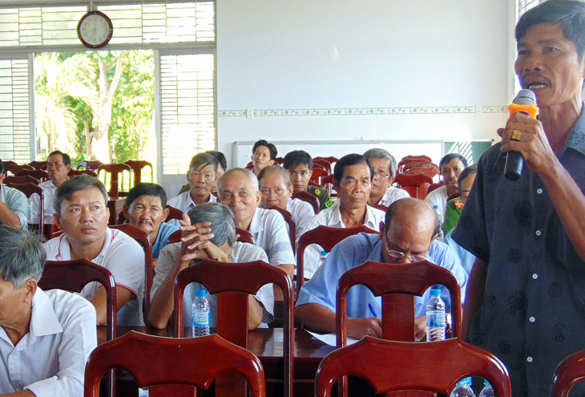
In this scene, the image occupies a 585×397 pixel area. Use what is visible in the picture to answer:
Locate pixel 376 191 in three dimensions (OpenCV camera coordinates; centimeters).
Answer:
(57, -5, 472)

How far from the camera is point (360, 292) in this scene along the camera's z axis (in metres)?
2.45

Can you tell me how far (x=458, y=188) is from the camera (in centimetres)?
436

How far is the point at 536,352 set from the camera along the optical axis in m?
1.32

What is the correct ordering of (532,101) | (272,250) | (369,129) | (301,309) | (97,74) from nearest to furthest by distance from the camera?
1. (532,101)
2. (301,309)
3. (272,250)
4. (369,129)
5. (97,74)

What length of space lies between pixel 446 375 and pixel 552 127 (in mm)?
555

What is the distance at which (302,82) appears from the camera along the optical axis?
835 centimetres

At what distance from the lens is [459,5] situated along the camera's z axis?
809cm

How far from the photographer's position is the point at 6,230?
190cm

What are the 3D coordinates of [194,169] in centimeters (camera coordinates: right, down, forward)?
(-65, -19, 462)

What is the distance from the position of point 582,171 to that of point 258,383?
0.72m

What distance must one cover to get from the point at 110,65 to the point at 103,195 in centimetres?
1194

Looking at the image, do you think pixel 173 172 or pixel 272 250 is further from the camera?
pixel 173 172

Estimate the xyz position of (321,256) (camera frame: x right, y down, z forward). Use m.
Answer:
(0.15, 0.29, 3.47)

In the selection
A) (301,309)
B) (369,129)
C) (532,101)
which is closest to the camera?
(532,101)

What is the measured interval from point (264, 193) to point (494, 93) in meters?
4.75

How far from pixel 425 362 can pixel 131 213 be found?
8.33 ft

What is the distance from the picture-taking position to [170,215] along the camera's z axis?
381cm

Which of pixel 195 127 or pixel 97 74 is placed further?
pixel 97 74

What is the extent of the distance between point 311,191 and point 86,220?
247 cm

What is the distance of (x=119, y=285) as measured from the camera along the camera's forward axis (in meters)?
2.72

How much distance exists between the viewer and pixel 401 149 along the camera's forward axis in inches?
324

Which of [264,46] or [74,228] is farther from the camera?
[264,46]
